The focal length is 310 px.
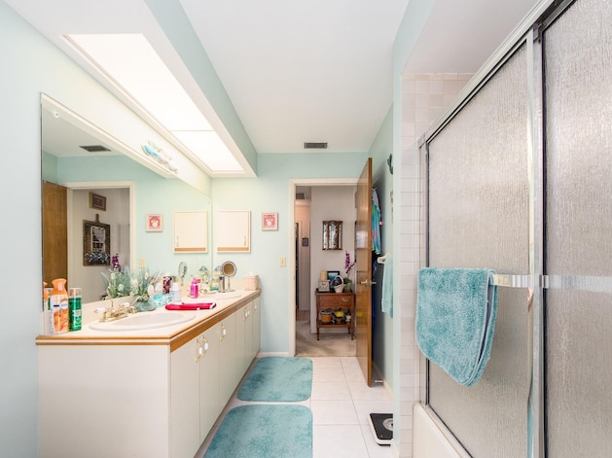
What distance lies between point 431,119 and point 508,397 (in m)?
1.32

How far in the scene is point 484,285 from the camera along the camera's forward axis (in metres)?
0.96

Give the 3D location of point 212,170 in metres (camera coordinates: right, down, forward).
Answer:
(-1.06, -0.66, 3.50)

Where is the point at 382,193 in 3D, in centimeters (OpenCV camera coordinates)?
(74, -35, 297)

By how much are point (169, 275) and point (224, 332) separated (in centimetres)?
79

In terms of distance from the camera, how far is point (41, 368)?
4.31 ft

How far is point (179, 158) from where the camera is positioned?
2806 millimetres

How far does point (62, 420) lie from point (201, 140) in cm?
207

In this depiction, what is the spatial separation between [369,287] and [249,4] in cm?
223

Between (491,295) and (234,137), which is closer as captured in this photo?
(491,295)

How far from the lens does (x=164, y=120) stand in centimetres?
222

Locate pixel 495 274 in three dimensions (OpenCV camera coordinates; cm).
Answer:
(58, 14, 95)

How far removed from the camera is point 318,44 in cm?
176

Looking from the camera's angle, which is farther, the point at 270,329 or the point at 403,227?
the point at 270,329

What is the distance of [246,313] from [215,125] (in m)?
1.68

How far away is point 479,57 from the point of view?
1.52 metres

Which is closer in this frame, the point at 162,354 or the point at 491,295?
the point at 491,295

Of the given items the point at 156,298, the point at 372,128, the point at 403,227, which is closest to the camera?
the point at 403,227

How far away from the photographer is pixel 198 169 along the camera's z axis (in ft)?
10.7

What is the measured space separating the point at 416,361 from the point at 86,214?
1978mm

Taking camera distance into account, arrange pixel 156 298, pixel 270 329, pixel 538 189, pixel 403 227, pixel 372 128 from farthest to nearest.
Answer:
1. pixel 270 329
2. pixel 372 128
3. pixel 156 298
4. pixel 403 227
5. pixel 538 189

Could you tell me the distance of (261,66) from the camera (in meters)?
1.97

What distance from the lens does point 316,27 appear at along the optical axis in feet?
5.33
